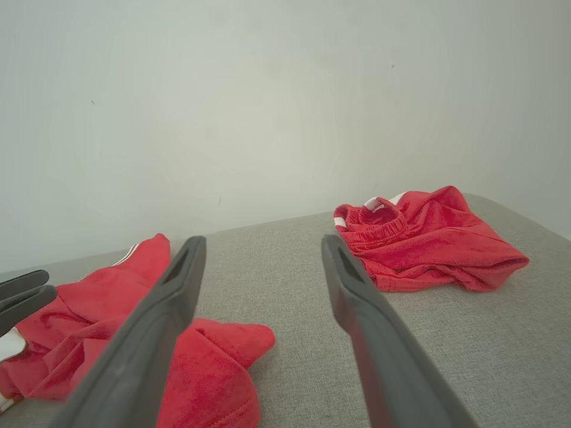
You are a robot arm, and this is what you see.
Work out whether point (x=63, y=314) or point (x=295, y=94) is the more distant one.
point (x=295, y=94)
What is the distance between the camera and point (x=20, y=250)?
62.4 cm
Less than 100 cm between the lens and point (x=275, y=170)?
yes
